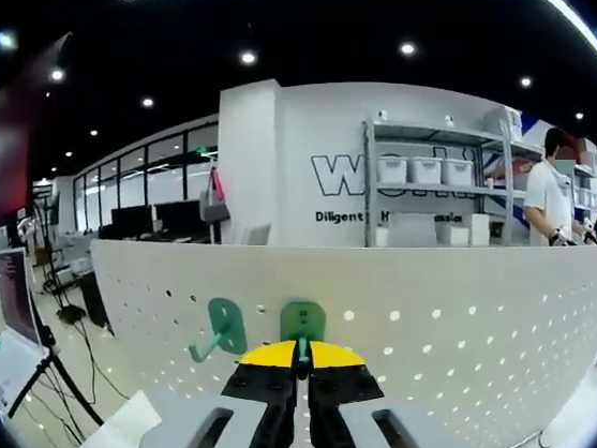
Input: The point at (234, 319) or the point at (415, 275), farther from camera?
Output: The point at (234, 319) is further away.
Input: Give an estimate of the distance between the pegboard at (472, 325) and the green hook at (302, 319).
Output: It's about 11 cm.
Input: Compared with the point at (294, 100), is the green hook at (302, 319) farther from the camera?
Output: Nope.
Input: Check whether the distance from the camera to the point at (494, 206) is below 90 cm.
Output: Nope.
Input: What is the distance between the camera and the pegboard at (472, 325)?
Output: I'd say 10 cm.
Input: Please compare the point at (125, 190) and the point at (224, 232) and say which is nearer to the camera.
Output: That's the point at (224, 232).
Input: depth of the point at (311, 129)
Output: I'd say 248 cm.
